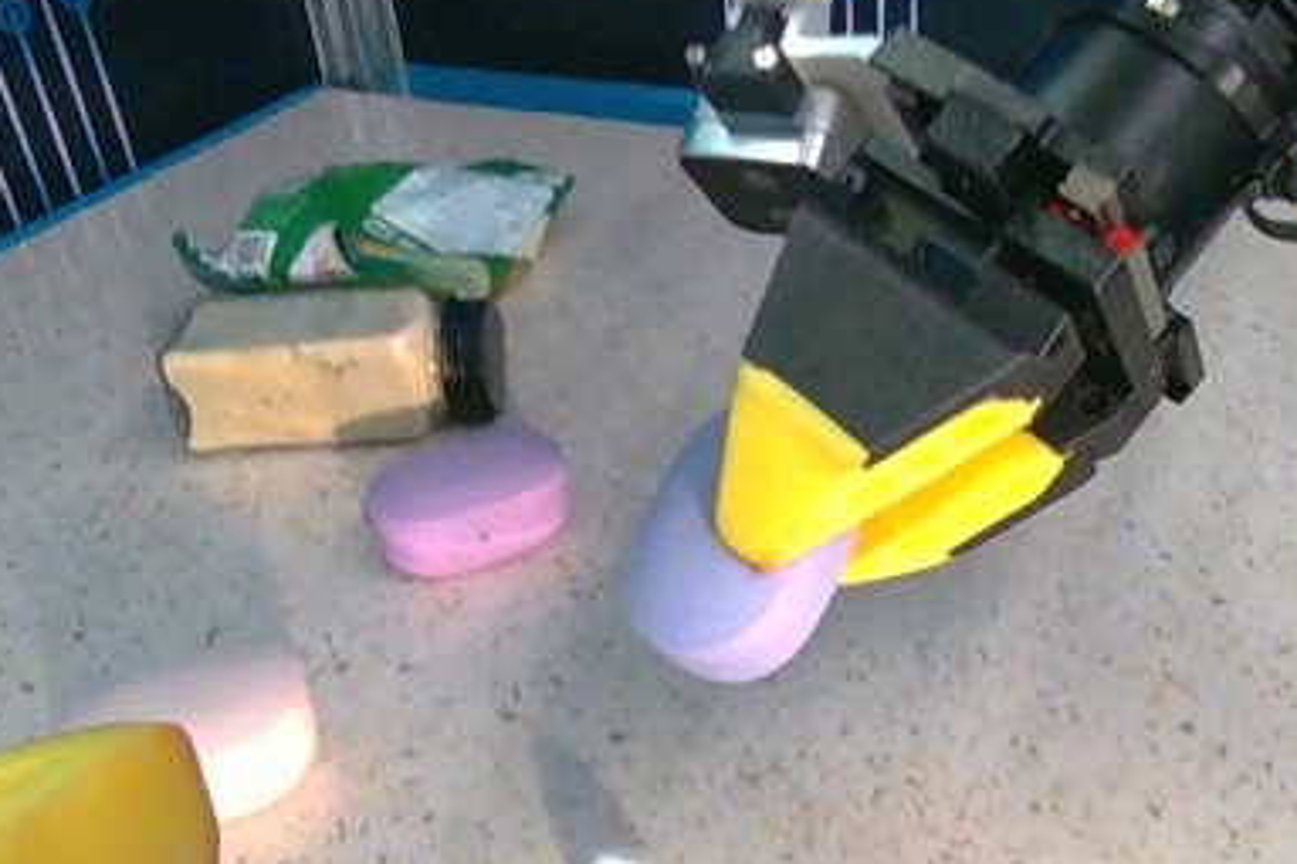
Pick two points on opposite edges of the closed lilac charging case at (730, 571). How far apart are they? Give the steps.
True span ≈ 4.1 cm
Edges: (651, 514), (810, 630)
Span in pixels = √((810 - 651)² + (630 - 514)²) = 197 px
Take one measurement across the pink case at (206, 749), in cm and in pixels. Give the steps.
True span ≈ 4.0 cm
Edges: (179, 668), (229, 819)
Span in pixels = √((229 - 179)² + (819 - 668)²) = 159 px
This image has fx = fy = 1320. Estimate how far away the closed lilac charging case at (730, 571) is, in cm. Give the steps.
Distance = focal length × true span / span in pixels = 1320 × 4.1 / 197 = 27.5 cm
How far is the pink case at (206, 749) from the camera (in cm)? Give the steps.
Distance = focal length × true span / span in pixels = 1320 × 4.0 / 159 = 33.2 cm
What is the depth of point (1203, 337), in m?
0.501
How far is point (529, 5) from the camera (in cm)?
79.5
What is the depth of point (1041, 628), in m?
0.365
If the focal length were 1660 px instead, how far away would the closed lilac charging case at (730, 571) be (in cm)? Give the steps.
Distance = focal length × true span / span in pixels = 1660 × 4.1 / 197 = 34.5 cm
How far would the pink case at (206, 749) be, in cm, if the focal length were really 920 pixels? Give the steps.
Distance = focal length × true span / span in pixels = 920 × 4.0 / 159 = 23.1 cm
